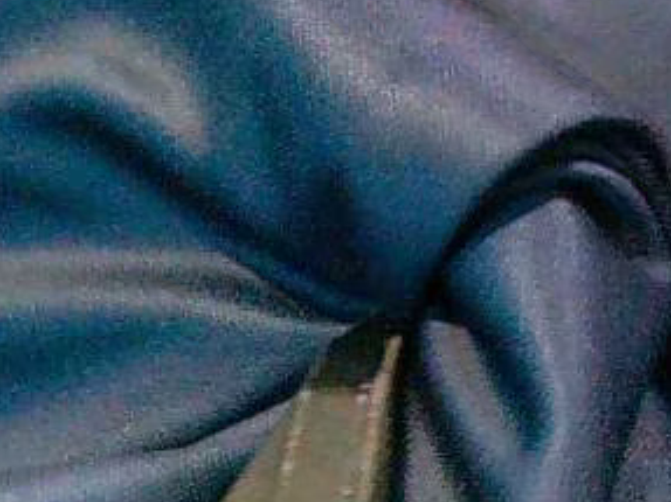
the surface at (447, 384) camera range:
94 millimeters
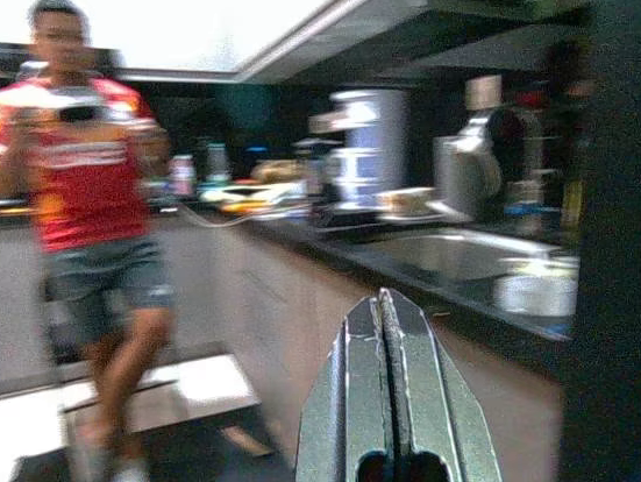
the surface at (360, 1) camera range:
1037 millimeters
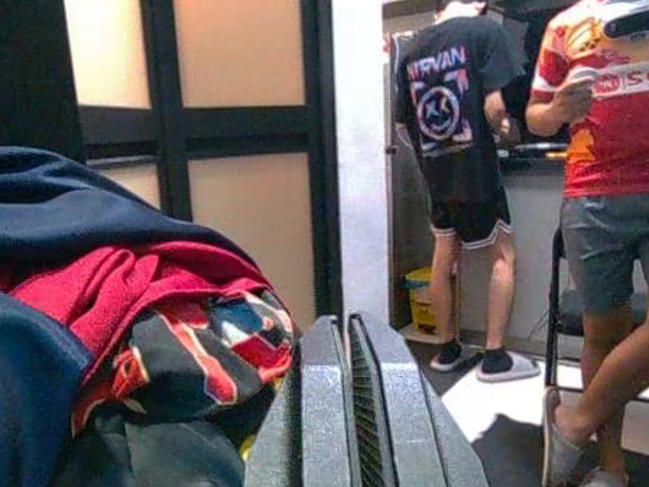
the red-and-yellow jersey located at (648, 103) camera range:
1357 millimeters
